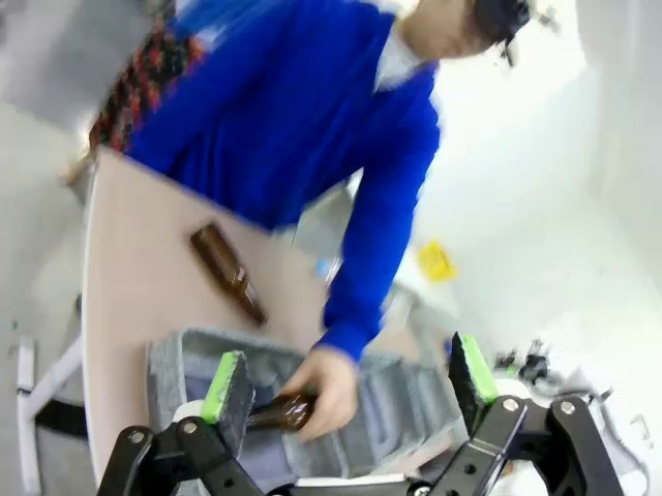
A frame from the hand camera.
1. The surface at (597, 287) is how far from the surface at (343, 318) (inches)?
Around 139.2 inches, point to point.
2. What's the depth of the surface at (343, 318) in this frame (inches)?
It's 21.9 inches away.
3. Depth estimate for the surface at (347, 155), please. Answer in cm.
About 72.6 centimeters.
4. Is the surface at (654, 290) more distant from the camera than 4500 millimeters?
Nope.
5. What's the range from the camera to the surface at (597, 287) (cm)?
Estimated at 298.5 centimeters.
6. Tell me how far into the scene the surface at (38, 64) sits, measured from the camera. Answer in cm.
About 120.2 centimeters.
